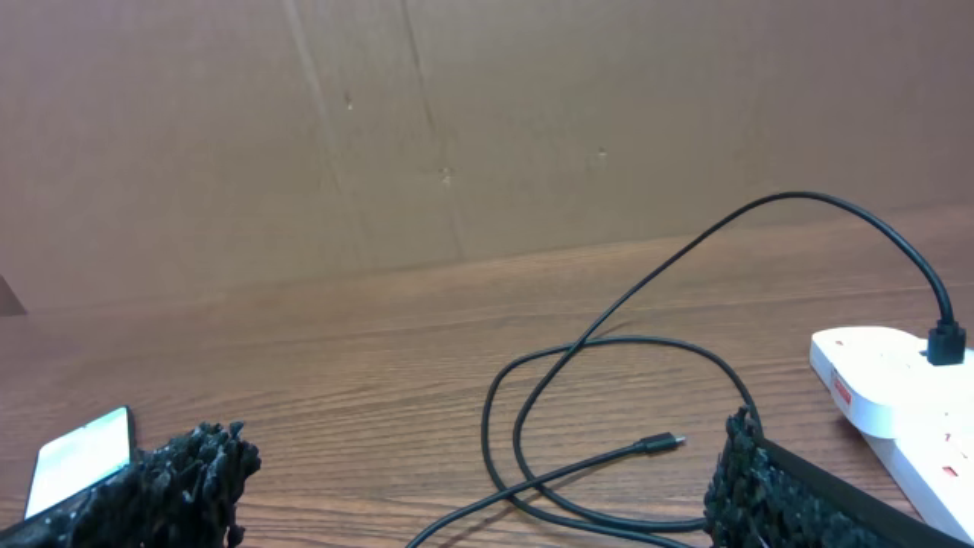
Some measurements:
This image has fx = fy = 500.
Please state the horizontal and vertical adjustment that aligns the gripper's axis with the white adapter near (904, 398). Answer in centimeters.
21.5 centimeters to the right / 9.1 centimeters down.
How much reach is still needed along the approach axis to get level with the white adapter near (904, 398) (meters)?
Roughly 0.130 meters.
